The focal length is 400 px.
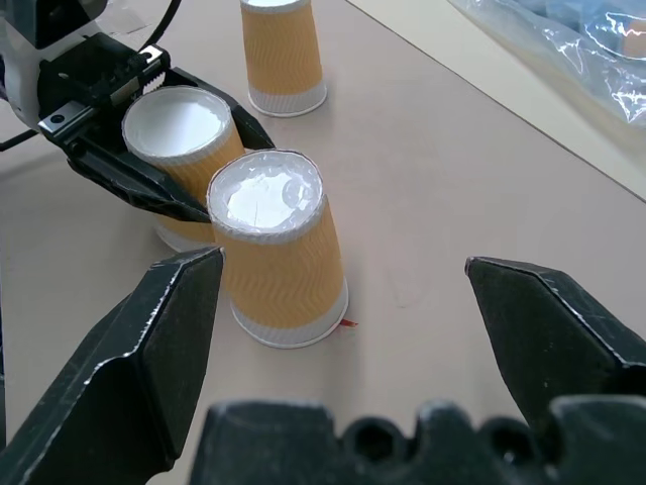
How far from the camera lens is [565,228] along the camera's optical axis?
261mm

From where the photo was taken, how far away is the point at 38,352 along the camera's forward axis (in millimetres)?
225

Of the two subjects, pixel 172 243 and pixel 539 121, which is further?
pixel 539 121

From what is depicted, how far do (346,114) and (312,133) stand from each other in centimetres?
4.0

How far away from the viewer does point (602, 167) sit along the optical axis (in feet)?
0.96

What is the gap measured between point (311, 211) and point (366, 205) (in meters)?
0.12

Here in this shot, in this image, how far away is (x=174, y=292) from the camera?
7.0 centimetres

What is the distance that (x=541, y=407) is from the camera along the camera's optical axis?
72 millimetres

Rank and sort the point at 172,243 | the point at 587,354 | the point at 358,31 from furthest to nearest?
1. the point at 358,31
2. the point at 172,243
3. the point at 587,354

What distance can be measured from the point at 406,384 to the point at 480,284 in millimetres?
123

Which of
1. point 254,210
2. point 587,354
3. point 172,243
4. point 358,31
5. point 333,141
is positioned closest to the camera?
point 587,354

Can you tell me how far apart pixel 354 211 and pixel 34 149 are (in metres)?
0.27

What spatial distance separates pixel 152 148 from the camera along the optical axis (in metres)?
0.20

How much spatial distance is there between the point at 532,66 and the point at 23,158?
0.45 metres

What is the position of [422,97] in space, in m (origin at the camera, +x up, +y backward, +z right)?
(0.130, -0.362, 0.094)

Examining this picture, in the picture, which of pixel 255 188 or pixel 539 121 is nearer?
pixel 255 188

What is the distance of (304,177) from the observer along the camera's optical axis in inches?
7.21

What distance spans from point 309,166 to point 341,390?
114 mm

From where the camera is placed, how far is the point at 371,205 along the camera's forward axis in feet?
0.93

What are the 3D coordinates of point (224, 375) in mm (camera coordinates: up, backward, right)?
(-71, -212, -50)

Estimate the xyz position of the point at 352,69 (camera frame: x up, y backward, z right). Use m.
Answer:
(0.171, -0.397, 0.034)

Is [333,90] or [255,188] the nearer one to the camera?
[255,188]

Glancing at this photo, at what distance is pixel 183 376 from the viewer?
7.1 cm
